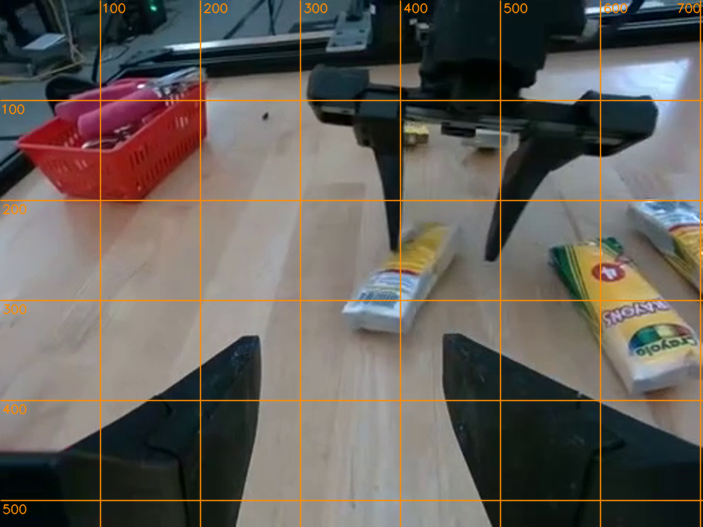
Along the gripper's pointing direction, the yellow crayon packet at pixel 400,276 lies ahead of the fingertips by 15.1 centimeters.
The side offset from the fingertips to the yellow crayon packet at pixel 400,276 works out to 4.3 centimeters right.
